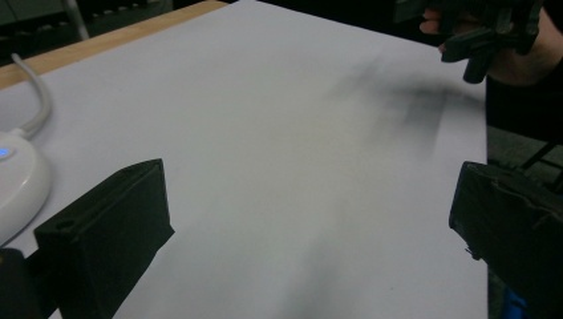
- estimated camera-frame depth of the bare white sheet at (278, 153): 29 cm
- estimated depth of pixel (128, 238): 7 cm
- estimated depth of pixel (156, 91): 35 cm
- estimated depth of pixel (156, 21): 53 cm
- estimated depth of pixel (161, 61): 40 cm
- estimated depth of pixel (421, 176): 28 cm
